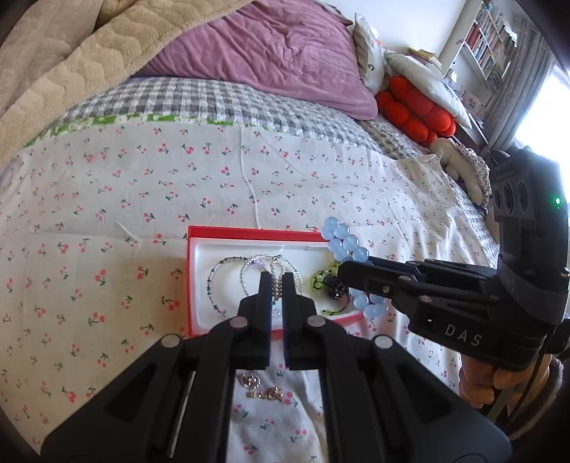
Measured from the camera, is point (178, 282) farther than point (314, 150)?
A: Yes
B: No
B
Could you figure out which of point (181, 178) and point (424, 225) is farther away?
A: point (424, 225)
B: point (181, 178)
A
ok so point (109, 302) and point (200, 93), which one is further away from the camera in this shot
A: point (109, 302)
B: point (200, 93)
B
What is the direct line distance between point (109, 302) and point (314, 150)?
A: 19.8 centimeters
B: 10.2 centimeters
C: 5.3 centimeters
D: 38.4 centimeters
D
